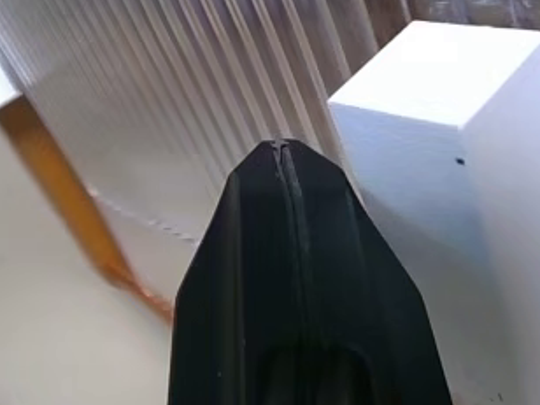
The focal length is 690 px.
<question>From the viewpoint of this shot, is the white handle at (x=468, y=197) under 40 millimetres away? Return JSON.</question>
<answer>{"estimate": false}</answer>
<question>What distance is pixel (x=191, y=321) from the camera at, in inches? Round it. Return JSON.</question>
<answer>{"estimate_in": 3}</answer>
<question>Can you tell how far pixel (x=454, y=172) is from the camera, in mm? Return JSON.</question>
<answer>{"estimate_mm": 81}</answer>
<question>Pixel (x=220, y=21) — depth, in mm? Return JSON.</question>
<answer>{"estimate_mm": 139}</answer>
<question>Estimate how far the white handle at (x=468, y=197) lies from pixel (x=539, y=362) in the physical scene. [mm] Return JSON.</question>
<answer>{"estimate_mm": 34}</answer>
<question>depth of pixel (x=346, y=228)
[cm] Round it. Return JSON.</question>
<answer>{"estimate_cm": 9}</answer>
